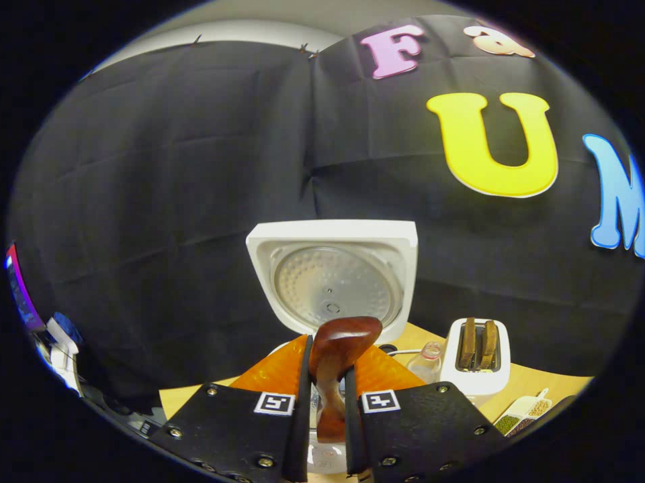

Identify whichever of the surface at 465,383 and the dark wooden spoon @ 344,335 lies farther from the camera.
surface at 465,383
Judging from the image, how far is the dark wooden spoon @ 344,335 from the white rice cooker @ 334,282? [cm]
21.6
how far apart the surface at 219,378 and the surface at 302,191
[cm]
129.9
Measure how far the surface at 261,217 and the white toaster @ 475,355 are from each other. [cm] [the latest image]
77.2
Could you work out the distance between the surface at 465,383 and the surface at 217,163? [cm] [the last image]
107.2
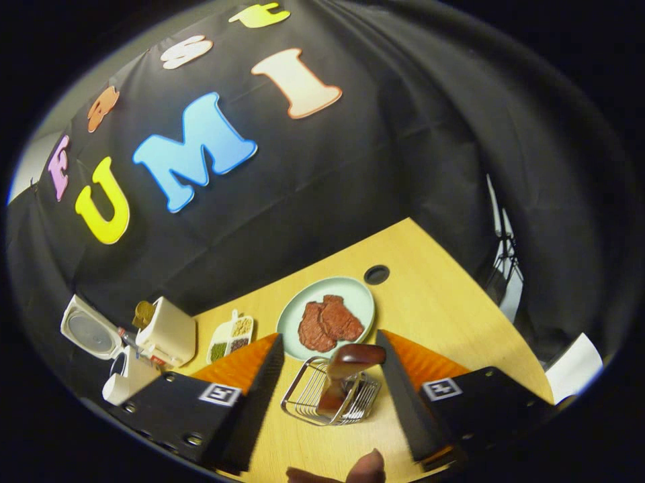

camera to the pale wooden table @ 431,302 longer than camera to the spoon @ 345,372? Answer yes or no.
Yes
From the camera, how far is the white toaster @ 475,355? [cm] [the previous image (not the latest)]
23.3
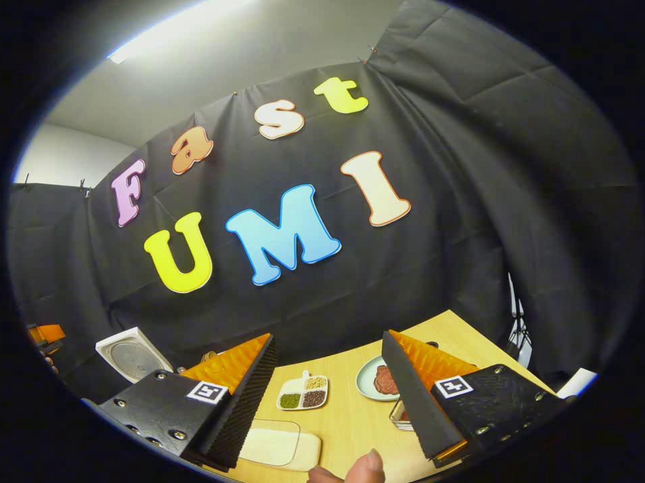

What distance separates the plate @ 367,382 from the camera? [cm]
44.8
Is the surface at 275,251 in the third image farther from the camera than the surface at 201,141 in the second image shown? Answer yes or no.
Yes
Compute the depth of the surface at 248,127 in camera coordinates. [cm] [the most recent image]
73.4
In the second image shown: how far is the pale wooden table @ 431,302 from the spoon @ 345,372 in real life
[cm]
25.0
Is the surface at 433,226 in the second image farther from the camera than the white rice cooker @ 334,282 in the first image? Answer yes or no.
Yes
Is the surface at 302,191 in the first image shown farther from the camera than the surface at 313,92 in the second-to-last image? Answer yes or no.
Yes
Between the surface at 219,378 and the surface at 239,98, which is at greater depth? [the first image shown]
surface at 219,378
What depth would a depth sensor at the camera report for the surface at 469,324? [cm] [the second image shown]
24.0
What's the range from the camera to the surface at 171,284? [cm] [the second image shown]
64.5
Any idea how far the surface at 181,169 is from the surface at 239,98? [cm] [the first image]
44.0
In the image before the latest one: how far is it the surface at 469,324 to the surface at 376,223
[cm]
45.8
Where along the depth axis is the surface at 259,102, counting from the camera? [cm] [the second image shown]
45.2
